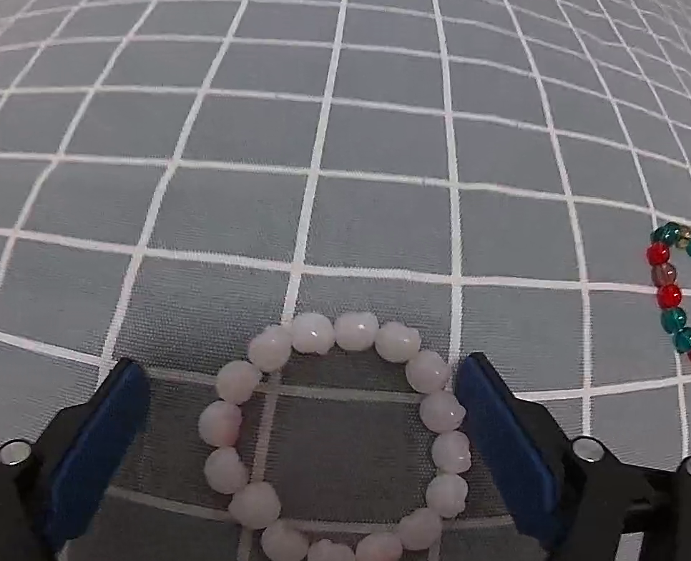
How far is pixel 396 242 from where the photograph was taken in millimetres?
141

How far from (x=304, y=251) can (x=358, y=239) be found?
0.71 inches

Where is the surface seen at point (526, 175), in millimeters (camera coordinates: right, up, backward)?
(72, 40, -160)

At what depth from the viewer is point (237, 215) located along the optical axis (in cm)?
13.8

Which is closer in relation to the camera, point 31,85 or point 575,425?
point 575,425

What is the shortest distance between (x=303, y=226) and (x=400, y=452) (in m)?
0.075

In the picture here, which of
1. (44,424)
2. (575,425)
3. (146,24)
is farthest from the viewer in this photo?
(146,24)

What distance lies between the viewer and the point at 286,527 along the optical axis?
100 mm

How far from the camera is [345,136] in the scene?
6.17 inches

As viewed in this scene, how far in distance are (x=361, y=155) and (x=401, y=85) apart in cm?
4.6

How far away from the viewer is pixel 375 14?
7.61 inches

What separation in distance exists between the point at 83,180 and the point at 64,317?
53mm

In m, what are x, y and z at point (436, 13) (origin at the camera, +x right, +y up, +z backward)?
(0.052, 0.141, -0.201)

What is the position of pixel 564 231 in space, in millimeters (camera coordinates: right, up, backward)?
(83, 17, -151)

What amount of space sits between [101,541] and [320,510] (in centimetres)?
6.1

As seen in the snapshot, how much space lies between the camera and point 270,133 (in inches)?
6.04

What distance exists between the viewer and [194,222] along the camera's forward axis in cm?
13.5

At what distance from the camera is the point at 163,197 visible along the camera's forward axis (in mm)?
137

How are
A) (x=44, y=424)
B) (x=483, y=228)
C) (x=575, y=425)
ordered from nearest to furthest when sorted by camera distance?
(x=44, y=424), (x=575, y=425), (x=483, y=228)

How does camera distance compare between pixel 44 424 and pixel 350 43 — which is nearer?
pixel 44 424

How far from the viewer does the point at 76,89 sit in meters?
0.153

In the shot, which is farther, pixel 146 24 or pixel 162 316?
pixel 146 24

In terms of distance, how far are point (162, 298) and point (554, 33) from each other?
0.257 m
